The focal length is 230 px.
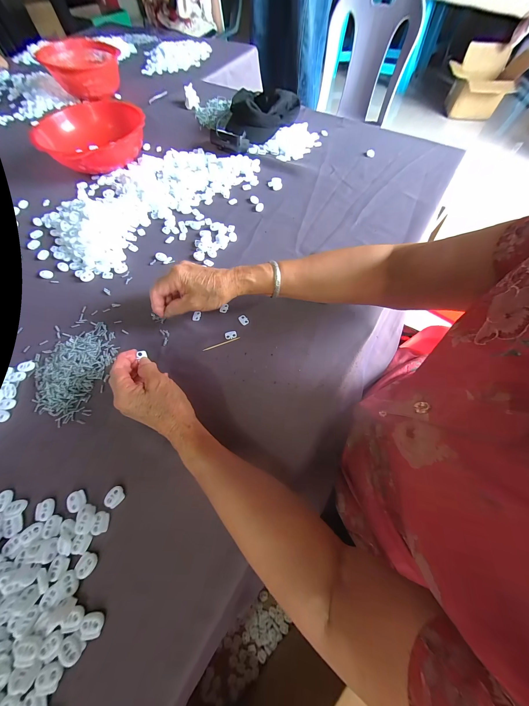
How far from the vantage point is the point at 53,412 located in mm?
319

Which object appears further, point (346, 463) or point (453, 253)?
point (346, 463)

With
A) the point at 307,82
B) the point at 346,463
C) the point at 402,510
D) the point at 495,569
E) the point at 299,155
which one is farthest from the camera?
the point at 307,82

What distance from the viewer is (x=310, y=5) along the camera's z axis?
0.99 meters

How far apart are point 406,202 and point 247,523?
0.67 metres

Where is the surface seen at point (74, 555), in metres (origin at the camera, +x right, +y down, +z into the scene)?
(-0.213, 0.226, 0.253)

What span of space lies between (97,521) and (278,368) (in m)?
0.29

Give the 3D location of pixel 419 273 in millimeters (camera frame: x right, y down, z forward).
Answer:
(192, -99, 279)

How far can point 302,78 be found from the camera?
118.7 cm

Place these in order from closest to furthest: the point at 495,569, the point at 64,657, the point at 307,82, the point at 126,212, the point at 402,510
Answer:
the point at 495,569 < the point at 402,510 < the point at 64,657 < the point at 126,212 < the point at 307,82

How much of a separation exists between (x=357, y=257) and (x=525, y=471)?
265 millimetres

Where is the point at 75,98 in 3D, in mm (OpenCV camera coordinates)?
(-644, -865, 770)

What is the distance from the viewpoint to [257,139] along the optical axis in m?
0.58

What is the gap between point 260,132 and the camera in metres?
0.58

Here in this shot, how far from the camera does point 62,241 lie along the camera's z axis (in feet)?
1.48

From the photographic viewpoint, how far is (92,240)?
436 mm

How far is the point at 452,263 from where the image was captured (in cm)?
25.6

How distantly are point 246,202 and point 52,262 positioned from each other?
16.18 inches

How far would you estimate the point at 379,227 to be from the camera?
478 millimetres

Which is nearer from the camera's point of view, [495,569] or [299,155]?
[495,569]

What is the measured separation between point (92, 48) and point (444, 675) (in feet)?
5.11

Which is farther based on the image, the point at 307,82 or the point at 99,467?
the point at 307,82

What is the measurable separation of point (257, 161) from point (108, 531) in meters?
0.77
